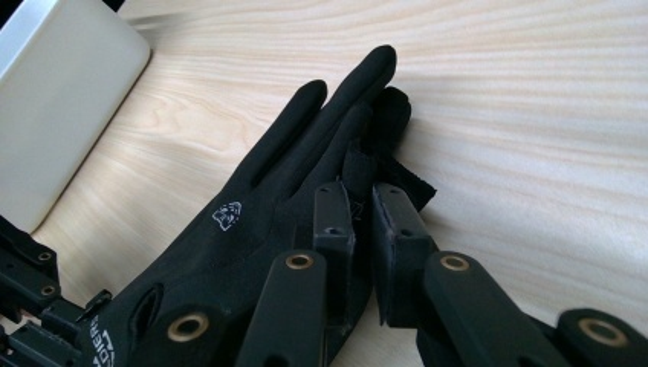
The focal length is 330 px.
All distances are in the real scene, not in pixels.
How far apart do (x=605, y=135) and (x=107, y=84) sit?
1.385 feet

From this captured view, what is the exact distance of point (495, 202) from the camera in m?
0.136

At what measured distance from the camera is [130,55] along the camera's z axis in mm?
367

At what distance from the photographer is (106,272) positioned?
0.258m

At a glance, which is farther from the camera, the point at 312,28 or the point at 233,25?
the point at 233,25

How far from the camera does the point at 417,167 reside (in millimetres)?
160

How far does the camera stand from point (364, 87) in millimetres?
140

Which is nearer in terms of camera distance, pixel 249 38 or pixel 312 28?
pixel 312 28

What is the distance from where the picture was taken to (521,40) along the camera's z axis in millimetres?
161

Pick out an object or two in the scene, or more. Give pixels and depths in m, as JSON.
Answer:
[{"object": "glove", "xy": [262, 222], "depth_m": 0.139}]

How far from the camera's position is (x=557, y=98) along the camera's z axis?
0.463 feet

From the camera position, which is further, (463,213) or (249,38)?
(249,38)

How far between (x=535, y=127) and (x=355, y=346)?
0.395 feet

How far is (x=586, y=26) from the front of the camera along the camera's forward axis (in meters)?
0.148

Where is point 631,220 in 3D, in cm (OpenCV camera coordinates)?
(10.5, 1.3, 11.2)

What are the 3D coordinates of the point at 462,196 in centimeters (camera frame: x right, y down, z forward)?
(6.0, 0.6, 14.4)

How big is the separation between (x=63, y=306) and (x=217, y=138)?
0.462 ft

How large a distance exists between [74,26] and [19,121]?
104 mm
